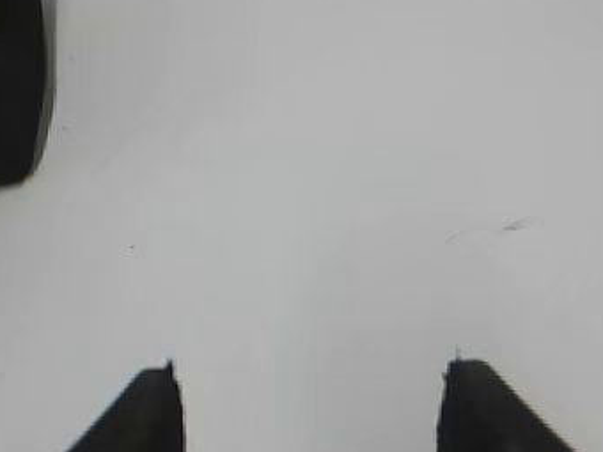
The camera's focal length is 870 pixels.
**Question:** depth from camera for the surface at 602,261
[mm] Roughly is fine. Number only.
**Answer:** 363

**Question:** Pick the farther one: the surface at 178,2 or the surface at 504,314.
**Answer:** surface at 178,2

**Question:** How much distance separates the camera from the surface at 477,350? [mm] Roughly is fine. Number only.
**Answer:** 344

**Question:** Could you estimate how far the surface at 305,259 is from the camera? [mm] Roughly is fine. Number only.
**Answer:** 374

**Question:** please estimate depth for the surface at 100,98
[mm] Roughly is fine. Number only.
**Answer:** 435

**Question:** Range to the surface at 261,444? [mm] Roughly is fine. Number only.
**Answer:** 330

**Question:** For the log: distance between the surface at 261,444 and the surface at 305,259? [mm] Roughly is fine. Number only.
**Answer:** 84

